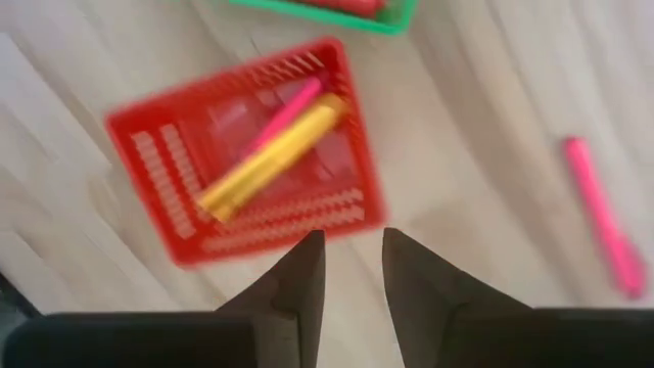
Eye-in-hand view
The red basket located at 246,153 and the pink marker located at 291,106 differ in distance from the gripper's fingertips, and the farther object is the red basket.
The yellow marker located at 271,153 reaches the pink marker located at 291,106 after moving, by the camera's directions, 16 millimeters to the right, 31 millimeters up and 10 millimeters back.
